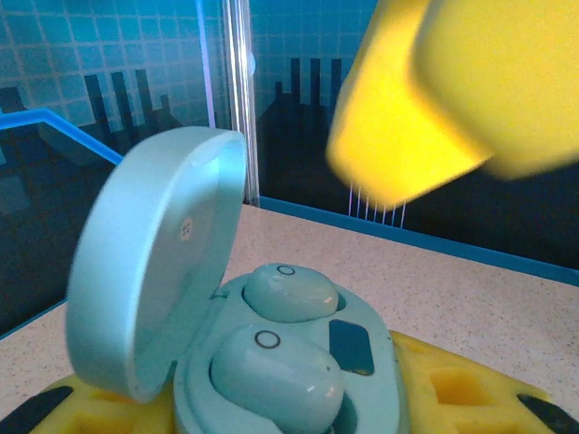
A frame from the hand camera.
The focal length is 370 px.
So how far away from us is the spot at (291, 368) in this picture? Approximately 6.1 centimeters.
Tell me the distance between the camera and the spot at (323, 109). About 70.5 centimeters from the camera.
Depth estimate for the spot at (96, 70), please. It's about 52.1 centimeters away.
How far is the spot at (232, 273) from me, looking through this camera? I'd estimate 57.9 centimeters.
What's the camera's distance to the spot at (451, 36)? It's about 3.1 centimeters away.
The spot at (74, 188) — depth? Maybe 52.9 centimeters.
